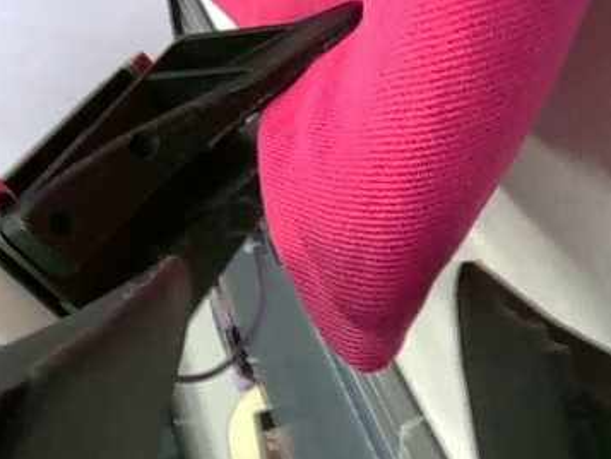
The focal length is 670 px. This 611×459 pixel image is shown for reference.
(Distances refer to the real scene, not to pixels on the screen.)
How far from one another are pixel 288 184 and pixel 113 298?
4.6 centimetres

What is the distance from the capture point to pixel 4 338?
19.7 cm

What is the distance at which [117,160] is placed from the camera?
201 mm

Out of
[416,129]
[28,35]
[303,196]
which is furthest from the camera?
[28,35]

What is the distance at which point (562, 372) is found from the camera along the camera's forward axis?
0.083 metres

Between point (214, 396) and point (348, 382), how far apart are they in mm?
2345

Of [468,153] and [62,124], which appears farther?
[62,124]

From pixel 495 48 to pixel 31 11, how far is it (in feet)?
2.572

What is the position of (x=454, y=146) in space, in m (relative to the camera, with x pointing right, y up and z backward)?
(0.025, 0.014, -0.113)

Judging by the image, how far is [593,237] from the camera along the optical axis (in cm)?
16.8

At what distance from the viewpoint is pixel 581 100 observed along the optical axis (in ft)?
0.519

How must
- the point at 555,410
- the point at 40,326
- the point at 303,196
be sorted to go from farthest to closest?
the point at 40,326 → the point at 303,196 → the point at 555,410

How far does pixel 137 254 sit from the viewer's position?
0.220 meters

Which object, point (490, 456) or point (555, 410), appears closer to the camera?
point (555, 410)

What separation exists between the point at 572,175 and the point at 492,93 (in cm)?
7.4

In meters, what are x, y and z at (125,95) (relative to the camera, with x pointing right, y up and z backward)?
(-0.060, 0.046, -0.229)

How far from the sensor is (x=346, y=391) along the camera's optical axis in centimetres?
49.2

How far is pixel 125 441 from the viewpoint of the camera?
11.1 centimetres

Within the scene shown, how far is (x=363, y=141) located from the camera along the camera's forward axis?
12.0 cm

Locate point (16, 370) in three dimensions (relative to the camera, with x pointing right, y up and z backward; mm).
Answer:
(-36, -18, -87)

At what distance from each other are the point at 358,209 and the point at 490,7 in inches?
1.70

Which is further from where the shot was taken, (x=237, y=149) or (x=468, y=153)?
(x=237, y=149)

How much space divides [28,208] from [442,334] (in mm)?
175
